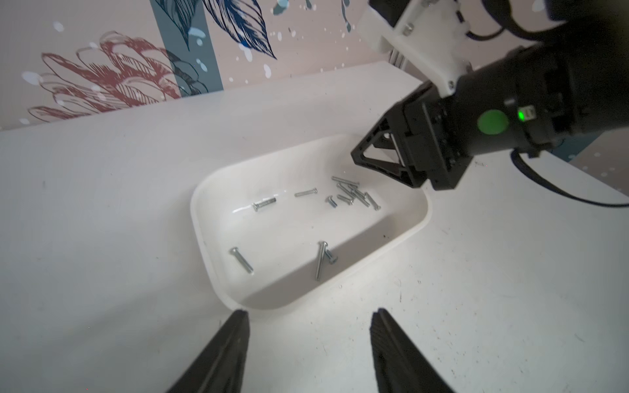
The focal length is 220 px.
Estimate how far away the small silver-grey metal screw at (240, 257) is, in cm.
25.4
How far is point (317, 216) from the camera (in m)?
0.302
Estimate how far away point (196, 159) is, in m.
0.352
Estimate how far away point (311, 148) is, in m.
0.309
